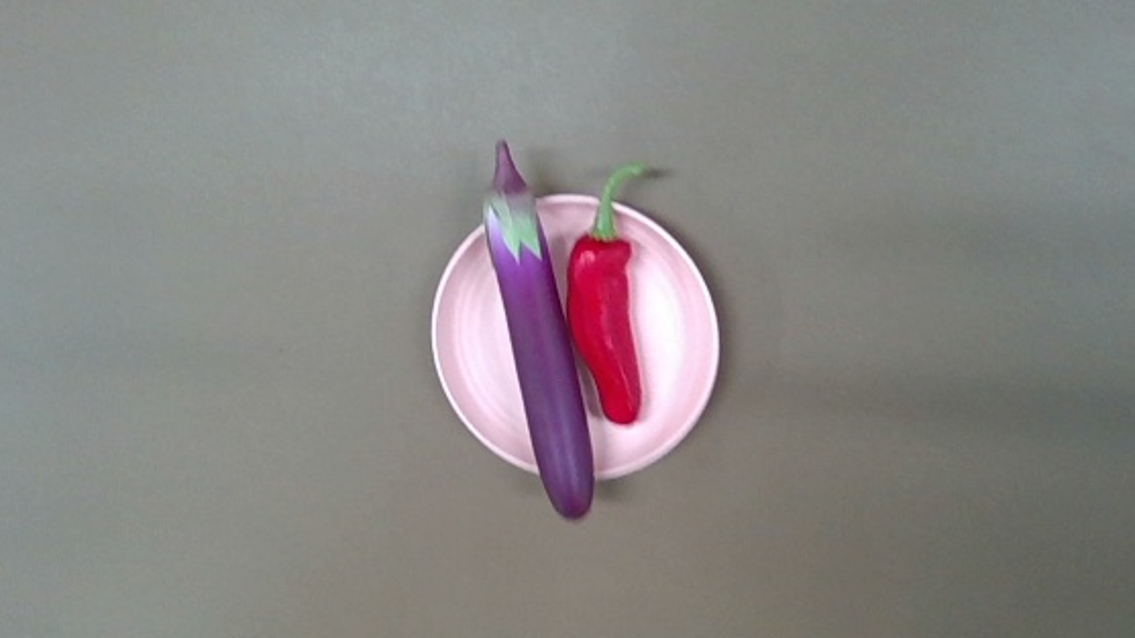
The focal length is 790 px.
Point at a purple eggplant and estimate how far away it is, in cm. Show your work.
Pixel: (518, 245)
Endpoints: (497, 148), (578, 516)
Apparent size = √((578 − 497)² + (516 − 148)²) = 377 px
Physical size ≈ 24.8 cm
Distance from the camera = focal length × physical size / apparent size = 790 × 24.8 / 377 = 52.0 cm
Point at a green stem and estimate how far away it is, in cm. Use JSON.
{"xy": [604, 231], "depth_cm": 50.0}
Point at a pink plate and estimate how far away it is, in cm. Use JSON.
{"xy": [675, 329], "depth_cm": 54.1}
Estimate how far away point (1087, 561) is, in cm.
54.8
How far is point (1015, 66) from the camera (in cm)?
46.2
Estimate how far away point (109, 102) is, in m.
0.570
